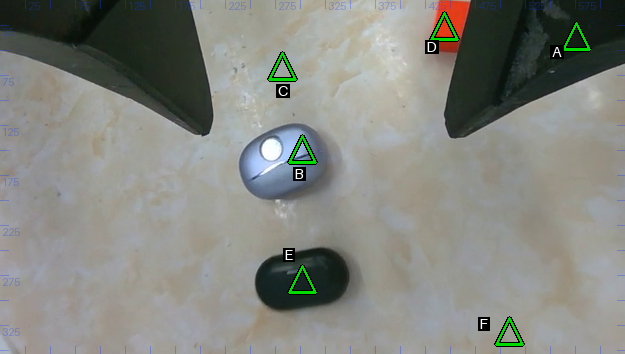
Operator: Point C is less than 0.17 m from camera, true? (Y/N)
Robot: N
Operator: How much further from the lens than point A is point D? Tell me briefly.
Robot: Approximately 0.186 m.
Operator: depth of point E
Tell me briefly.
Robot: Approximately 0.275 m.
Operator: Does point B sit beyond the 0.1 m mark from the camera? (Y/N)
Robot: Y
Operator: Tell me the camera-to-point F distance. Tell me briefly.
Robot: Depth: 0.257 m.
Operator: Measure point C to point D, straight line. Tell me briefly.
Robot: About 0.122 m.
